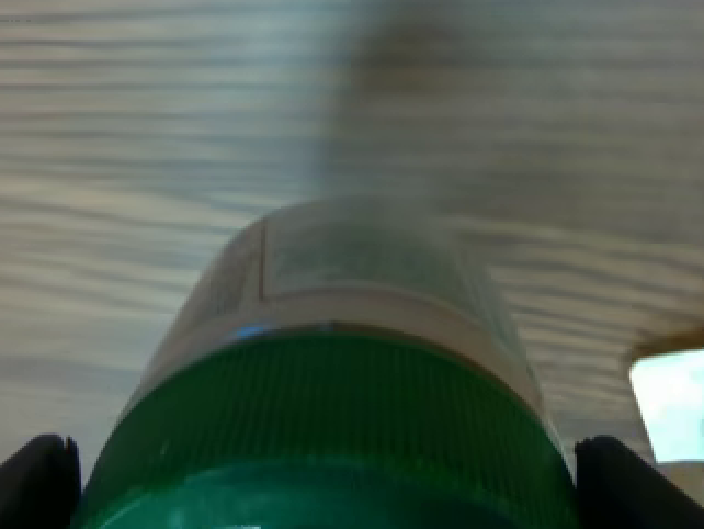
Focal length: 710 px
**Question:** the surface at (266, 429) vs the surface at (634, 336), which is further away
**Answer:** The surface at (634, 336).

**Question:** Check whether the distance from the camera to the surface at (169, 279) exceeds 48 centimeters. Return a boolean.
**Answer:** False

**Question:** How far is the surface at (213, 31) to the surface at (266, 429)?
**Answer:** 17.8 centimeters.

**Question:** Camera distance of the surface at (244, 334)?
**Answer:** 8.9 centimeters.

